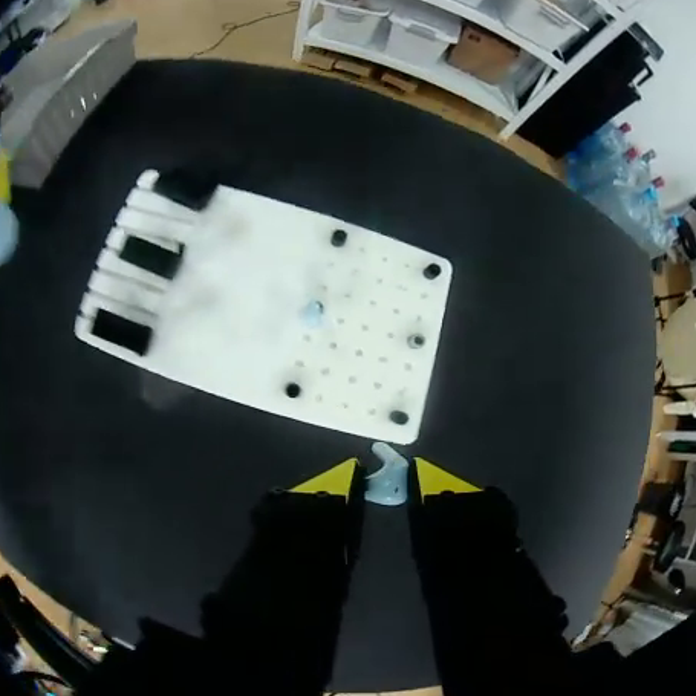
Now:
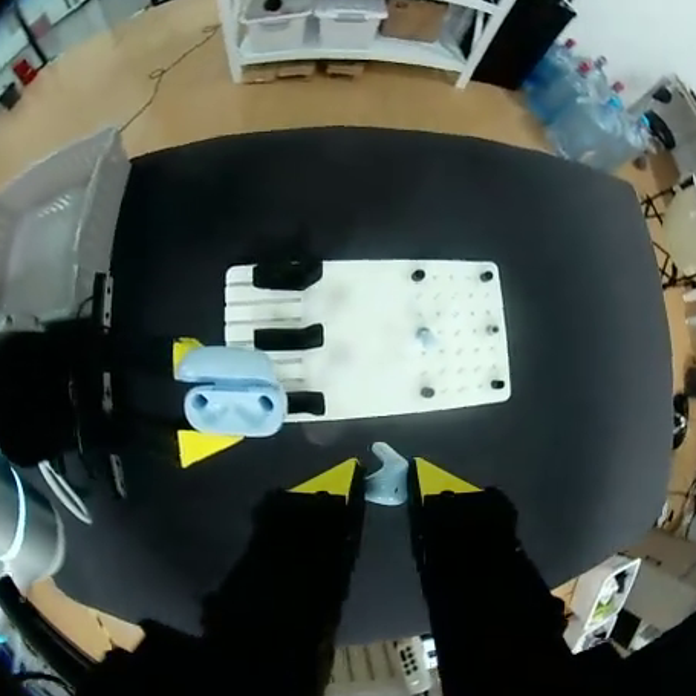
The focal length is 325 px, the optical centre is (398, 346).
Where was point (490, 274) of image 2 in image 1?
[437, 270]
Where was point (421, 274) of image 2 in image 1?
[342, 237]
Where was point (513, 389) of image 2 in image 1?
[421, 432]
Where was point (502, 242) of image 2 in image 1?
[472, 246]
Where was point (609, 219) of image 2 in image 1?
[614, 276]
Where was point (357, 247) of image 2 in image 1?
[289, 191]
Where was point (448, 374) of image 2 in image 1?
[333, 378]
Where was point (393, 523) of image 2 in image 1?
[206, 545]
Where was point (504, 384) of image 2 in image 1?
[408, 421]
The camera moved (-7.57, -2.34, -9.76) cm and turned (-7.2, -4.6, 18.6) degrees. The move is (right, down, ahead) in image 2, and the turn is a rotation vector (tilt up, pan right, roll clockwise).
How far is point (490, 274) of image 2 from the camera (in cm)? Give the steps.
Match in image 1: (437, 270)
Lens distortion: small
Without the rotation = (437, 270) rotated by (7.2, 4.6, -18.6) degrees = (431, 212)
Disparity in y = 212 - 274 = -62 px
Pixels from centre = 212 - 346 = -134 px
Depth = (focal length × move down - pixels from centre × move ahead) / disparity = (325 × (-2.34) - (-134) × (-9.76)) / (-62) = (-760.5 - 1307.84) / (-62) = -2068.34 / (-62) = 33.4 cm
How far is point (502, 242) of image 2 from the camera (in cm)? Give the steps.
Match in image 1: (472, 246)
Lens distortion: too large to triangulate
Estimated depth ≈ 36.4 cm
